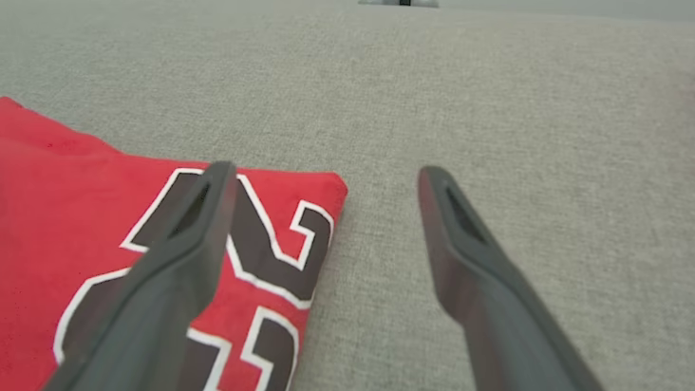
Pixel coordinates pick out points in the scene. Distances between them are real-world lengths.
Going straight from point [334, 66] to point [508, 239] covers 6.4 inches.
Ranking point [375, 251] and point [334, 66] by depth, the farther comes out as point [334, 66].
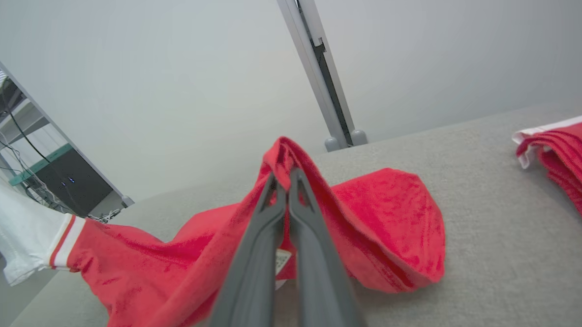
Going straight from point [449, 182] to point [110, 169] covers 47.0 inches.
Ranking point [194, 179] and point [449, 182] by depth, the farther comes out as point [194, 179].
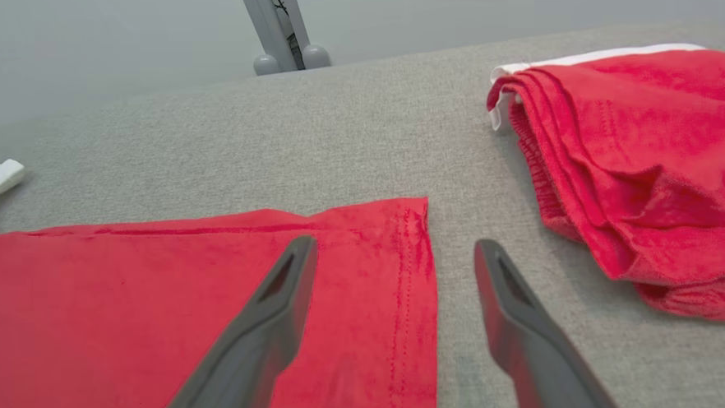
Going straight from the red cloth at pixel [82, 322] to point [637, 270] covers 9.2 inches.
Ranking point [66, 221] and point [471, 232] by depth, the farther comes out as point [66, 221].
